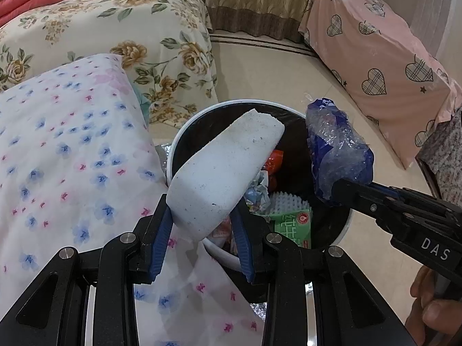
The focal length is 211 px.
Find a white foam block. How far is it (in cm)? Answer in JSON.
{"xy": [227, 174], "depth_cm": 8.9}
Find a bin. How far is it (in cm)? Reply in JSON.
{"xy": [176, 143], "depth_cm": 20.6}
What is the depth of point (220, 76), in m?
1.173
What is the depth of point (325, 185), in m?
0.128
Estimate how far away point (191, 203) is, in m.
0.085
